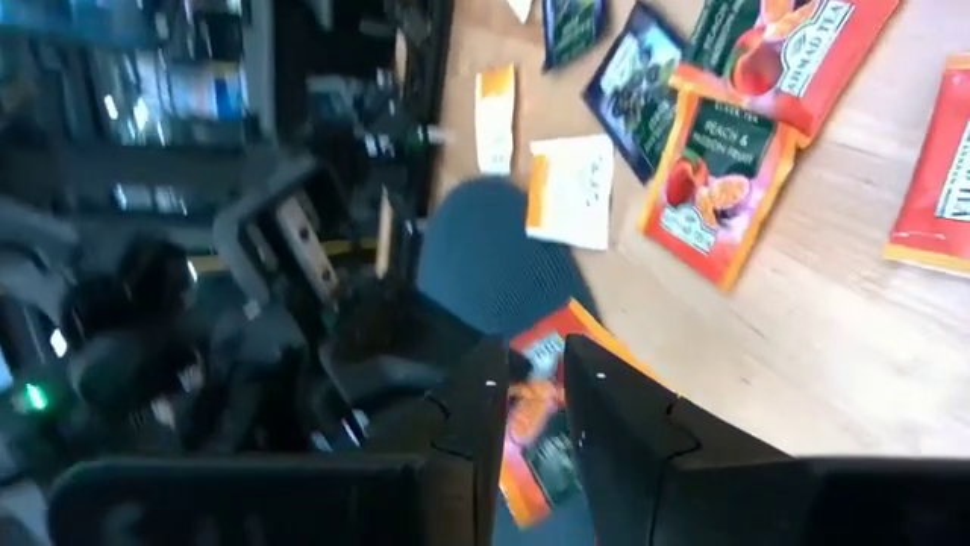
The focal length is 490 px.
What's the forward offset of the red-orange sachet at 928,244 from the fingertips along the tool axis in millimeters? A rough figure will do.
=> 55 millimeters
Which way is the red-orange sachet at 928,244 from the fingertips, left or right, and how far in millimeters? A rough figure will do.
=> right: 131 millimeters
